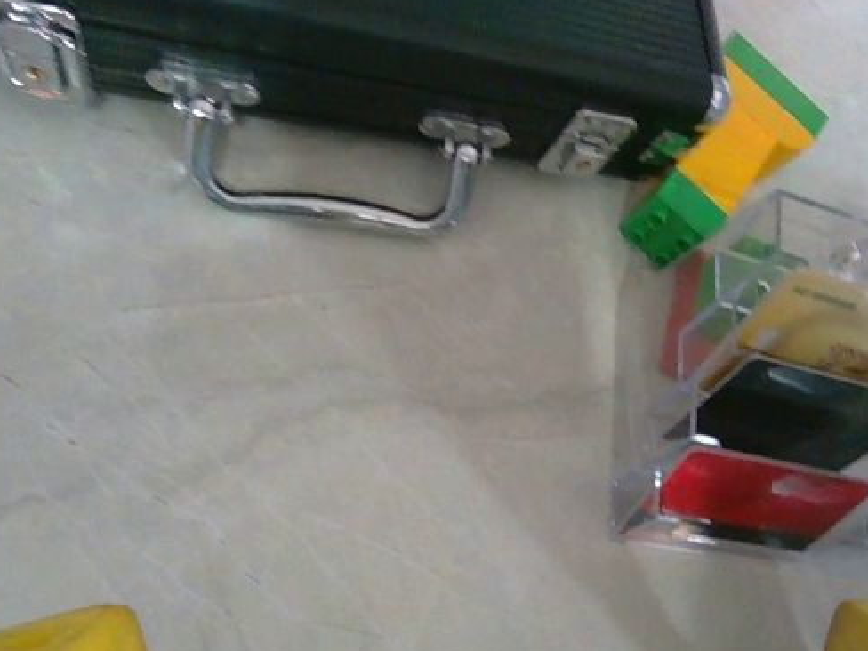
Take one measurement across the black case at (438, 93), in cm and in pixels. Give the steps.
Physical size ≈ 25.3 cm
Edge pixels: (25, 93), (731, 93)
Size in the image = 731 − 25 = 706 px
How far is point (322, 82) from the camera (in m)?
0.24
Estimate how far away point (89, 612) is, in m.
0.09
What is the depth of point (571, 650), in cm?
25.6
